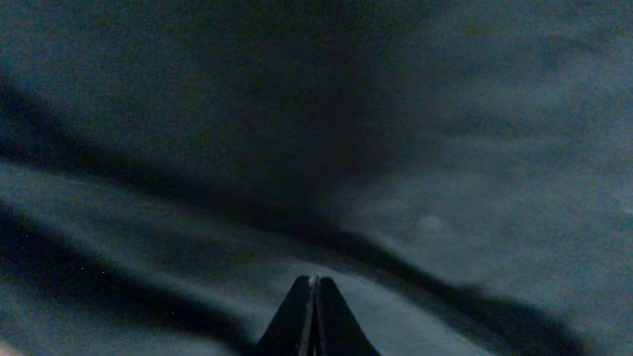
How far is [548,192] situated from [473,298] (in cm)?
4.8

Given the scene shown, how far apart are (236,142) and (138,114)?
0.114 feet

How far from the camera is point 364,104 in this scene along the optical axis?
0.111 metres

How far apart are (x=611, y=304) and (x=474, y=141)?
84 mm

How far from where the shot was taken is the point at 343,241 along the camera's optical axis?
0.379 ft

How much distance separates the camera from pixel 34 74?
0.106 meters

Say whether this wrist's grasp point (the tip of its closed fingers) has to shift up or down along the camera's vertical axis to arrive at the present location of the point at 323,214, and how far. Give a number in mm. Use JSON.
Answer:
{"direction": "up", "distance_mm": 22}

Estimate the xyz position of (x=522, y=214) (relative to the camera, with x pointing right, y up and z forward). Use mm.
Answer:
(77, -14, 117)

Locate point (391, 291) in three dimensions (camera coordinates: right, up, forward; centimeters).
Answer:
(2.9, -4.3, 11.9)

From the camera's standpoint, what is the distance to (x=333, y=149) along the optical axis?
0.368 ft

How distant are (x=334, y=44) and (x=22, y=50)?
4.04 inches

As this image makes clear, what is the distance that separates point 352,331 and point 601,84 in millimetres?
127

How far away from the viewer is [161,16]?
0.346 feet

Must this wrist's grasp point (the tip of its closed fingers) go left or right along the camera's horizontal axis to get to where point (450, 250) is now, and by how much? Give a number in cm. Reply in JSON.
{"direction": "right", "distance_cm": 5.0}

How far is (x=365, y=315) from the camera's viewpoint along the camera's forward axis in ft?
0.400

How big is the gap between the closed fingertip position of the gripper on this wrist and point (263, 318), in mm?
40

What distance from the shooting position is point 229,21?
107mm

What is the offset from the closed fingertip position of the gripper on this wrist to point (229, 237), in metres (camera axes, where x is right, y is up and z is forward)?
(-0.030, 0.013, 0.023)

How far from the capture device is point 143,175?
4.47 inches

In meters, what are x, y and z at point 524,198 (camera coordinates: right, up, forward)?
(0.078, -0.008, 0.117)

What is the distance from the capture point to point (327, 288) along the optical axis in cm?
8.2

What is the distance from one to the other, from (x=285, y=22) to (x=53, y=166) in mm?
97
